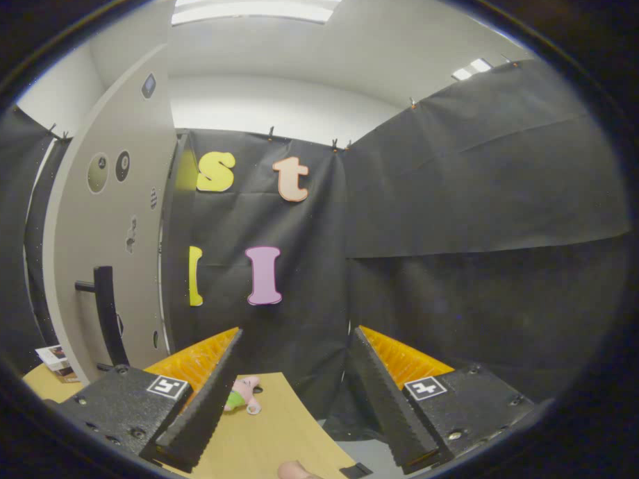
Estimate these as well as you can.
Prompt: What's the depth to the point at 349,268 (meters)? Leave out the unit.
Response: 1.089

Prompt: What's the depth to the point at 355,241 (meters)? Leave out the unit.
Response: 1.042

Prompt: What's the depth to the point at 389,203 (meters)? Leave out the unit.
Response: 0.845

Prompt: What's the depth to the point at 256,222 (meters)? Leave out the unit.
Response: 0.973

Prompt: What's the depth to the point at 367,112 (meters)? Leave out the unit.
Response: 1.507

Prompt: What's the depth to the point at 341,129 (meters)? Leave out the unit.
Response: 1.357

